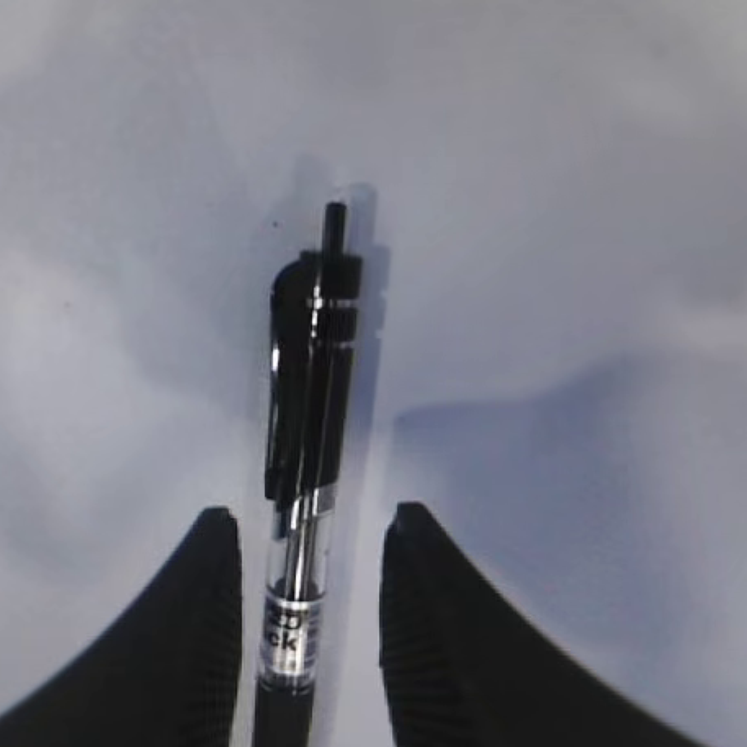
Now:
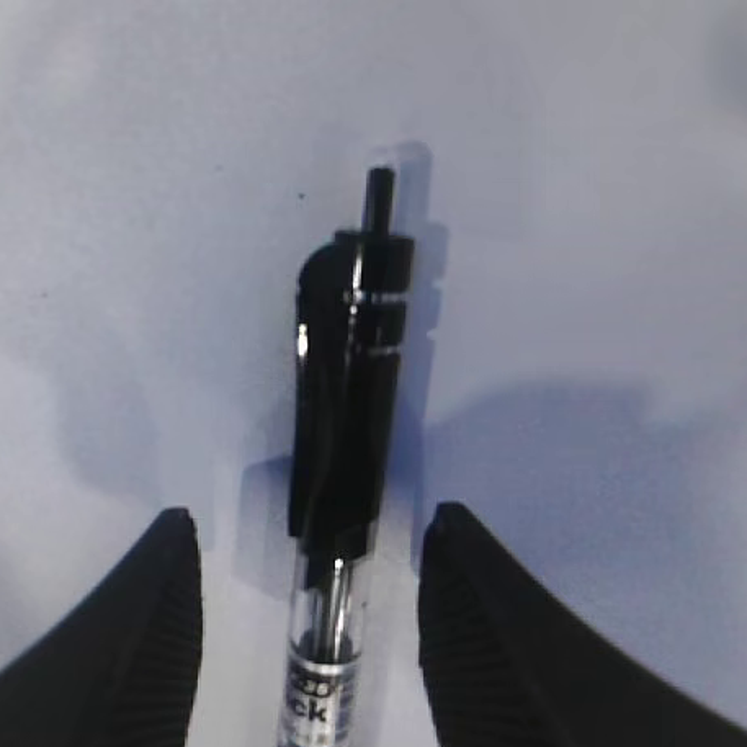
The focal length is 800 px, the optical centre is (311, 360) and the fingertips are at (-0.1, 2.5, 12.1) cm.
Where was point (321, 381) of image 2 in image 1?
[290, 369]
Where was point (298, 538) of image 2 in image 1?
[273, 499]
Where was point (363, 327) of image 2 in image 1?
[323, 327]
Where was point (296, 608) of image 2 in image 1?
[272, 556]
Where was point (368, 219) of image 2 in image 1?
[326, 243]
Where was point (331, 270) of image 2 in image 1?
[297, 282]
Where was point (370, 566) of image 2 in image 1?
[331, 520]
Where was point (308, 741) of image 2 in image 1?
[281, 667]
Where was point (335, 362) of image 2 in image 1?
[302, 353]
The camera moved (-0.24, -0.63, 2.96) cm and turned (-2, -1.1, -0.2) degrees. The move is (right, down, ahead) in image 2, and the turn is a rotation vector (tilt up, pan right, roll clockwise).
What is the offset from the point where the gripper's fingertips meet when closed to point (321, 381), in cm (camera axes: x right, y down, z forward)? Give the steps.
In image 1: (290, 369)
Lens distortion: small
Without the rotation = (290, 369) rotated by (2, 1.1, 0.2) degrees = (305, 341)
Shift in y = 341 - 381 = -40 px
Pixels from centre = 341 - 360 = -19 px
Depth = (focal length * move down - pixels from centre * move ahead) / shift = (800 * (-0.63) - (-19) * 2.96) / (-40) = (-504 - (-56.24)) / (-40) = -447.76 / (-40) = 11.2 cm
Right of the camera = (x - centre x) * depth / focal length = (321 - 311) * 11.2 / 800 = 0.1 cm
Down from the camera = (y - centre y) * depth / focal length = (381 - 360) * 11.2 / 800 = 0.3 cm
From the fingertips = (right, down, depth) - fingertips = (0.1, 0.3, 11.2) - (-0.1, 2.5, 12.1) = (0.2, -2.2, -0.9) cm
Between the fingers? no
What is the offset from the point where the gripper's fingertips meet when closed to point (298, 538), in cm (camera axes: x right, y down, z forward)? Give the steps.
In image 1: (273, 499)
Lens distortion: small
Without the rotation = (273, 499) rotated by (2, 1.1, 0.2) degrees = (288, 470)
Shift in y = 470 - 538 = -68 px
Pixels from centre = 470 - 360 = 110 px
Depth = (focal length * move down - pixels from centre * move ahead) / shift = (800 * (-0.63) - 110 * 2.96) / (-68) = (-504 - 325.6) / (-68) = -829.6 / (-68) = 12.2 cm
Right of the camera = (x - centre x) * depth / focal length = (298 - 311) * 12.2 / 800 = -0.2 cm
Down from the camera = (y - centre y) * depth / focal length = (538 - 360) * 12.2 / 800 = 2.7 cm
From the fingertips = (right, down, depth) - fingertips = (-0.2, 2.7, 12.2) - (-0.1, 2.5, 12.1) = (-0.1, 0.2, 0.1) cm
Between the fingers? yes
